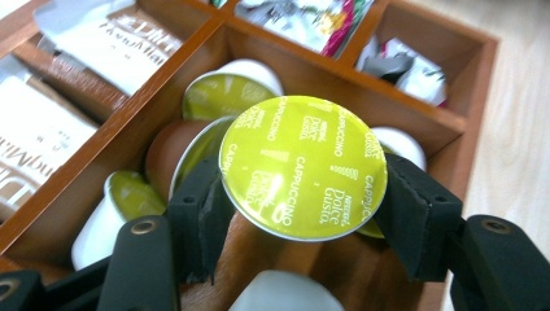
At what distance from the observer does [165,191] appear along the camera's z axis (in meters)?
0.110

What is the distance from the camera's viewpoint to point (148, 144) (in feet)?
0.398

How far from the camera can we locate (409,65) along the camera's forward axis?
0.132 metres

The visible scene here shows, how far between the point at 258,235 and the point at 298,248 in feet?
0.068

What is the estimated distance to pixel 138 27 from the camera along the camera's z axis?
5.58 inches

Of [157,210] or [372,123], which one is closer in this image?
[157,210]

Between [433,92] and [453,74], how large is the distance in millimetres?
28

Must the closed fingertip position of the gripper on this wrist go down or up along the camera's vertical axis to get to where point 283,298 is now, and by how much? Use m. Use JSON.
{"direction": "down", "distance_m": 0.040}

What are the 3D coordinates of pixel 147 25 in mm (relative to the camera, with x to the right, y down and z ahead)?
(-66, -68, 145)

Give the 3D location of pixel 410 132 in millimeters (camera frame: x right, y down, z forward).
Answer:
(64, -11, 132)

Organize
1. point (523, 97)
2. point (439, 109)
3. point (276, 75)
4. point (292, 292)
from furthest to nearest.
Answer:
point (523, 97), point (276, 75), point (439, 109), point (292, 292)

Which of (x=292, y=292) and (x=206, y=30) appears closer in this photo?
(x=292, y=292)

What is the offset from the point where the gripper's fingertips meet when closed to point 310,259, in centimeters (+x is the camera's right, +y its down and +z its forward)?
(0.8, 4.3, 2.4)

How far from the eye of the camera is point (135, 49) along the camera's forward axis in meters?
0.134

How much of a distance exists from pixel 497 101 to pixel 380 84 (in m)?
0.129

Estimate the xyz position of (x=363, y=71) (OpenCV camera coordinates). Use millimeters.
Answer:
(41, -39, 130)

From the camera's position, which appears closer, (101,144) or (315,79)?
(101,144)

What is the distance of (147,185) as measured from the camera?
119 mm

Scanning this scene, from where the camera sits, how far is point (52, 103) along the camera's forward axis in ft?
0.394

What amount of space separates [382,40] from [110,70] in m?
0.145

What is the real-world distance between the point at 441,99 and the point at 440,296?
0.107 meters

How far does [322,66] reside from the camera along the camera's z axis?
128 mm

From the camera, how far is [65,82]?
4.52 inches

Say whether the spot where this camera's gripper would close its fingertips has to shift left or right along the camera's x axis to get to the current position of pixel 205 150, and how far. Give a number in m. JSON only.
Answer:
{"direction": "left", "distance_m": 0.036}

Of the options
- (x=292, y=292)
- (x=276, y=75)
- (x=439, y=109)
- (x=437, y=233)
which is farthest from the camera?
(x=276, y=75)

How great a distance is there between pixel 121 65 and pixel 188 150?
66 millimetres

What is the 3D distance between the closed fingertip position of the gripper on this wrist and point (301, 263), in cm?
5.0
